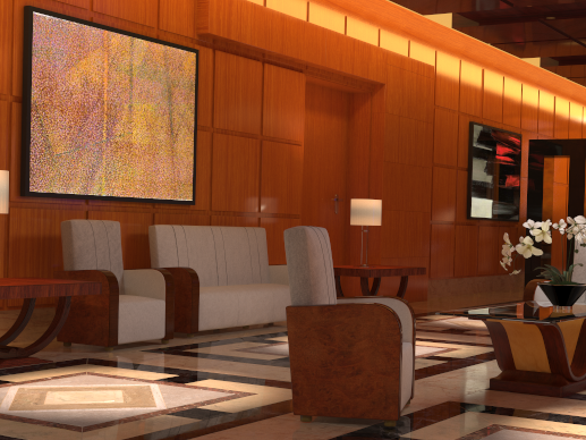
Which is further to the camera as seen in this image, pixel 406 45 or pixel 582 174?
pixel 582 174

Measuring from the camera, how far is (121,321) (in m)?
7.57

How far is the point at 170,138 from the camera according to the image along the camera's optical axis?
30.4ft

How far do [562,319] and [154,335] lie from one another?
140 inches

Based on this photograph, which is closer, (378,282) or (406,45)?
(378,282)

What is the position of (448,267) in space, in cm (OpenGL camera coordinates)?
(223, -68, -1430)

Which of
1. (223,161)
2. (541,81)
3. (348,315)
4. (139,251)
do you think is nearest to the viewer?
(348,315)

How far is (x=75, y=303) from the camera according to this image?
301 inches

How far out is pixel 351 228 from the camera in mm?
12564

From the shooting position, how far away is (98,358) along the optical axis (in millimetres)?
7133

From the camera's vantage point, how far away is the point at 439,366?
22.9 ft

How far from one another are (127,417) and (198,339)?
3.40 meters

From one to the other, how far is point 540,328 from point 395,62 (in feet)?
23.9

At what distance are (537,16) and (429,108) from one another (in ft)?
8.89

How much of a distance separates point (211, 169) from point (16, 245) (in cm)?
245

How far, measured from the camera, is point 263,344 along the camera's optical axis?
8.16 meters

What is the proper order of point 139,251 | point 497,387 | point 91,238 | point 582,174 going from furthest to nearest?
point 582,174 → point 139,251 → point 91,238 → point 497,387

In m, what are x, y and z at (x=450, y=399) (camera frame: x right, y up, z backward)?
(0.90, -1.02, -5.64)

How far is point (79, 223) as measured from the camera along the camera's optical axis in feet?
25.9

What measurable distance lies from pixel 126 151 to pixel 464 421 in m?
4.72

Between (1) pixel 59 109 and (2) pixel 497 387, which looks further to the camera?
(1) pixel 59 109

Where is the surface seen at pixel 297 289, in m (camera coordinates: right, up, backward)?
(0.02, -0.35, -4.99)

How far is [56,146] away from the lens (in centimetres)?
817
